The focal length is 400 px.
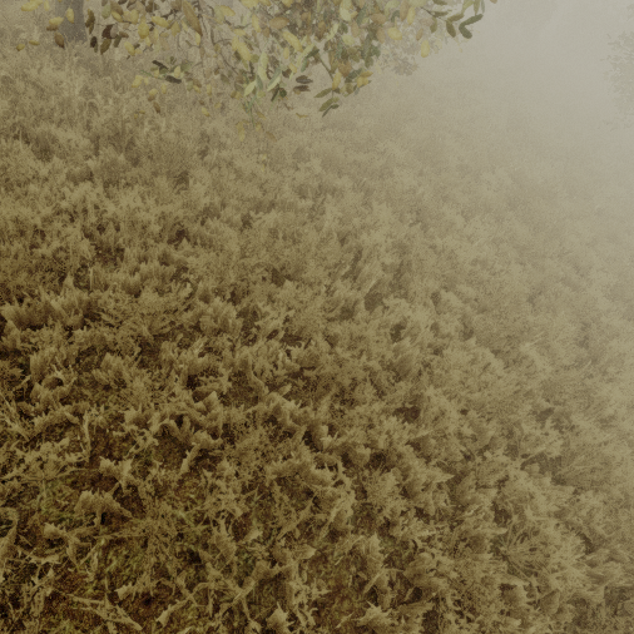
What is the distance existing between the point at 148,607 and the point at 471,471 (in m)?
3.06

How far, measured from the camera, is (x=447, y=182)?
25.1 feet

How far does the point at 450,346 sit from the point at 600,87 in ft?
98.3

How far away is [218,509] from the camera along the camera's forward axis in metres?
3.06

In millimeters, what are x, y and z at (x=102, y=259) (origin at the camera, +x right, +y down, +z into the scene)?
(-2471, -657, 4454)

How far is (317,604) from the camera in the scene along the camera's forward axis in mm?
3153

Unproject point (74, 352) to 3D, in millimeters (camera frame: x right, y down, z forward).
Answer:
(-1995, 290, 3197)

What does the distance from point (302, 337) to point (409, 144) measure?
5.74m

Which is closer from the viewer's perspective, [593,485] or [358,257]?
[593,485]

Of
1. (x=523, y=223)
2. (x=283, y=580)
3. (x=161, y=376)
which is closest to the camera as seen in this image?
(x=283, y=580)

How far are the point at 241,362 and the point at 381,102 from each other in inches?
333

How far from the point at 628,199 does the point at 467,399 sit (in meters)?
11.3

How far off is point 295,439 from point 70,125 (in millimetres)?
5463

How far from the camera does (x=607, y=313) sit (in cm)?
767

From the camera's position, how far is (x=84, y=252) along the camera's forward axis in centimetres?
382

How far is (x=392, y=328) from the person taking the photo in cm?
545

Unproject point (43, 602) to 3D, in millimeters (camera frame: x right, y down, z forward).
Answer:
(-1784, 1848, 2563)

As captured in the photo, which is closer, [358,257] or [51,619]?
[51,619]

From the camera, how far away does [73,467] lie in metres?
2.91

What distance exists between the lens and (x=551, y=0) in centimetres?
2458

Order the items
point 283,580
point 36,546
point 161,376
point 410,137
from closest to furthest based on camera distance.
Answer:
point 36,546 → point 283,580 → point 161,376 → point 410,137

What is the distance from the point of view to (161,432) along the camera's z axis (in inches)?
137

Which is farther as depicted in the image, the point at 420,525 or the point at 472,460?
the point at 472,460
